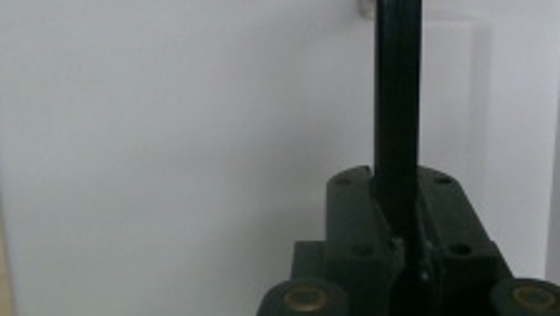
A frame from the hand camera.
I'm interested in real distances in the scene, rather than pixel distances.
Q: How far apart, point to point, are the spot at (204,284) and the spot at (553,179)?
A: Approximately 11.8 centimetres.
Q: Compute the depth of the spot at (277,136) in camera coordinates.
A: Approximately 16.1 centimetres.
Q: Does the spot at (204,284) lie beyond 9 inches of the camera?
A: No.
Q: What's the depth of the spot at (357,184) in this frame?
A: Approximately 10.7 centimetres.
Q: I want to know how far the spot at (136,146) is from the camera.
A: Approximately 15.7 centimetres.
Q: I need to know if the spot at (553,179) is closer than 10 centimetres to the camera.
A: No.
